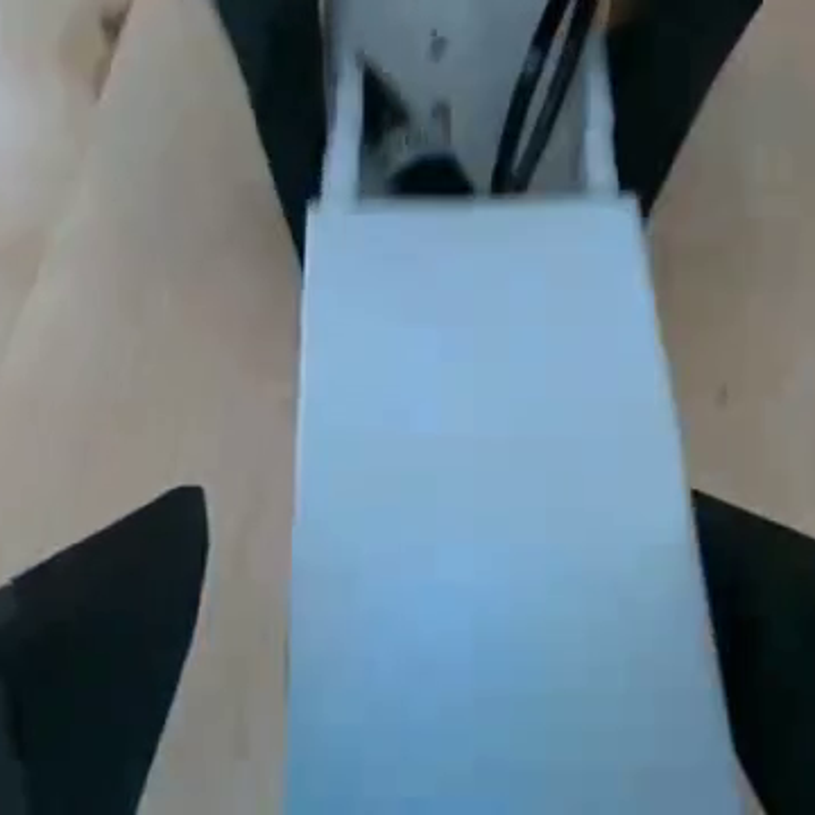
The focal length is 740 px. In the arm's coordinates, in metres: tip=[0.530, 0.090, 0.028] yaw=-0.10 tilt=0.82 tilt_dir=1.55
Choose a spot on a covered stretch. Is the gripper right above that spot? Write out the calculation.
Covered stretch: pixel (490, 499)
Where the gripper would land: (429, 535)
Offset right in the picture ≈ 0.007 m
Offset up in the picture ≈ -0.002 m
Picture right, in the arm's axes = (cos(yaw), sin(yaw)) = (cos(-0.10), sin(-0.10)) = (0.995, -0.100)
Picture up, in the arm's axes = (-sin(yaw), cos(yaw)) = (0.100, 0.995)
Move = offset right × picture right + offset up × picture up = 0.007 × (0.995, -0.100) + (-0.002) × (0.100, 0.995) = (0.007, -0.003) m
Target = tip + move = (0.530, 0.090) + (0.007, -0.003) = (0.537, 0.087) m
Distance to move = √(0.007² + (-0.003)²) = 0.008 m
Lined up (within 0.02 m)? 0.008 < 0.02, so yes
